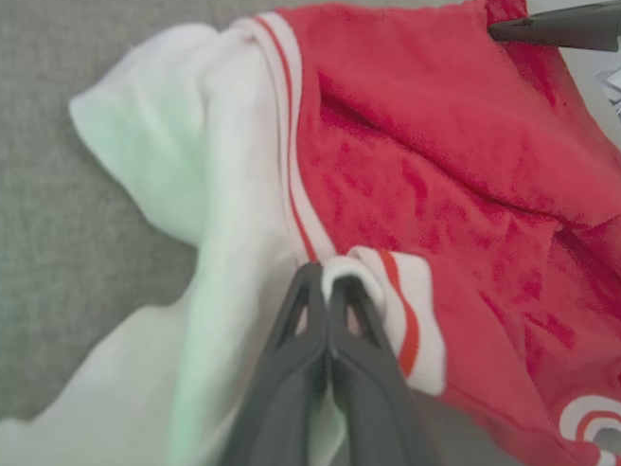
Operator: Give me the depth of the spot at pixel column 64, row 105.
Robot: 11.7 cm
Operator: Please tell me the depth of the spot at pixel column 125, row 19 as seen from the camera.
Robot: 13.7 cm
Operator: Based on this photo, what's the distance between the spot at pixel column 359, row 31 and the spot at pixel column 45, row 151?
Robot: 13.4 cm
